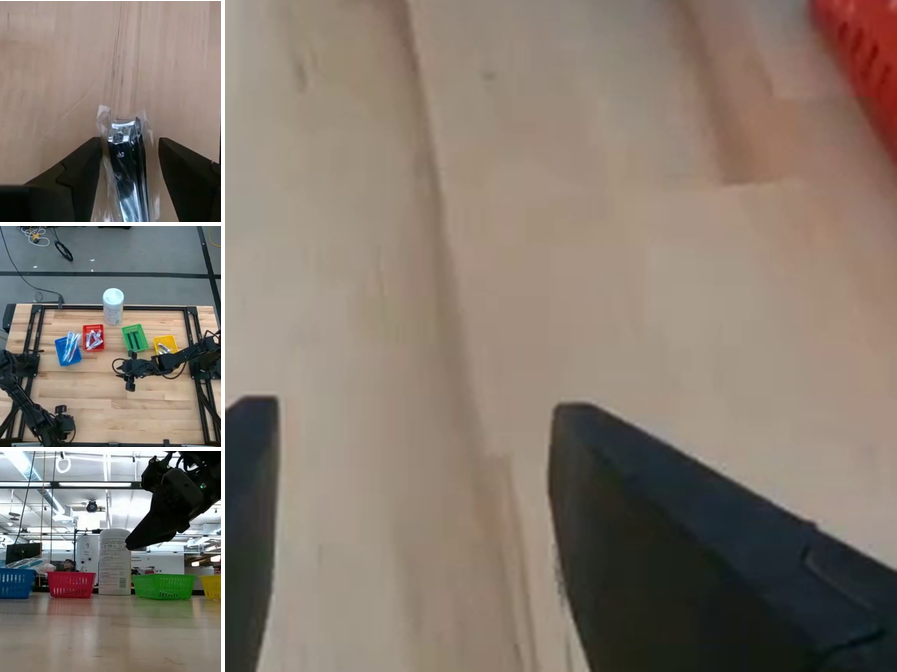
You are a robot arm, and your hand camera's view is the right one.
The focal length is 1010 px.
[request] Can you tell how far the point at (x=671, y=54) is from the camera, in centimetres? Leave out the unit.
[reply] 28.4
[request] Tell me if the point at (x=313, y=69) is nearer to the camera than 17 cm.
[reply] nope
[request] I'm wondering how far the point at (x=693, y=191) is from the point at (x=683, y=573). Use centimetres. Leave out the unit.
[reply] 18.9
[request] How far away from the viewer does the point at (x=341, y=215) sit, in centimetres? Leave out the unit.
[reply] 23.8
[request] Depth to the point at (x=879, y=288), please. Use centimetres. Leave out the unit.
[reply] 25.7
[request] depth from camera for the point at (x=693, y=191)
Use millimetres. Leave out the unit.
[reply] 261
